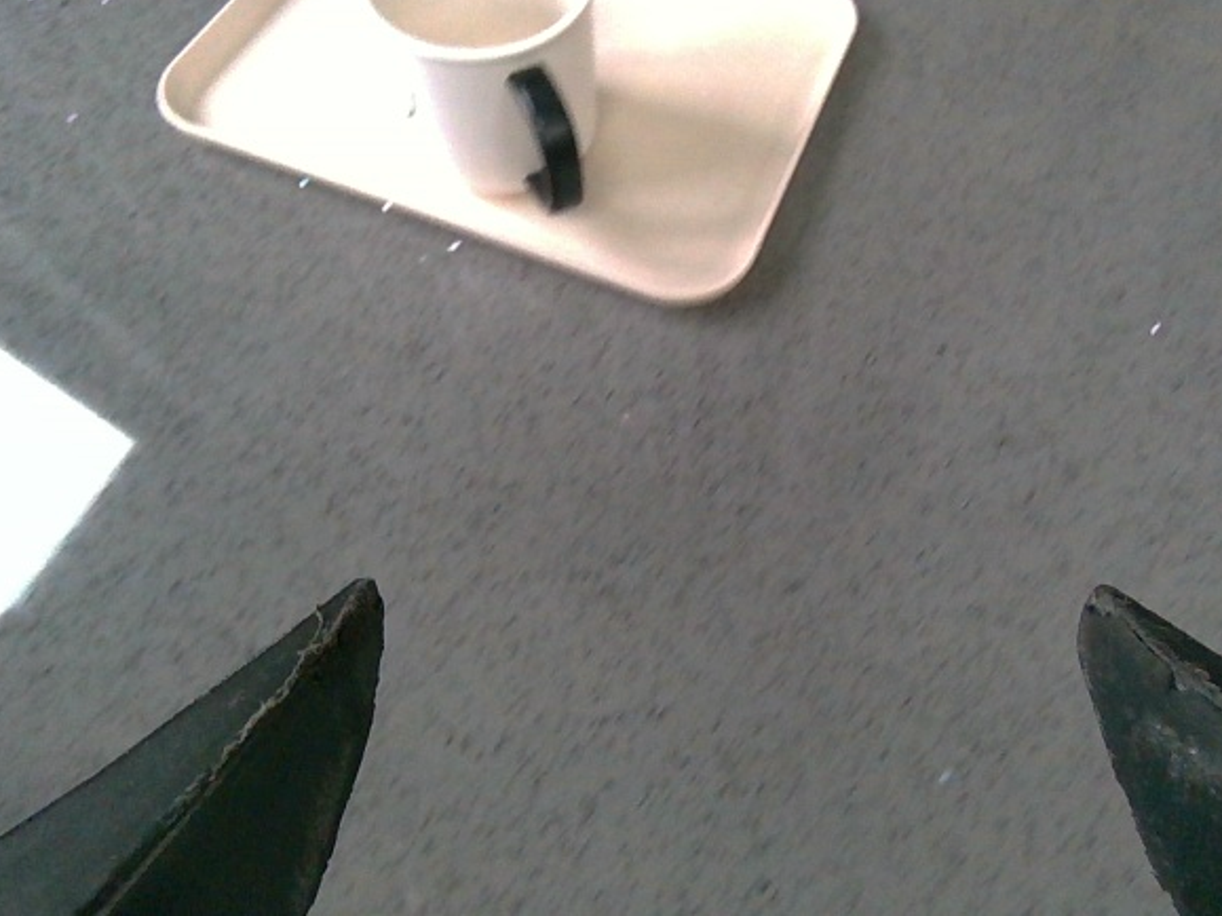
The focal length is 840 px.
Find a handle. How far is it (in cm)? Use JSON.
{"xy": [558, 182], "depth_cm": 33.9}
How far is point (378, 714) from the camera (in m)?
0.292
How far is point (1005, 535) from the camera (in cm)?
32.5
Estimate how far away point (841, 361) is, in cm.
35.7
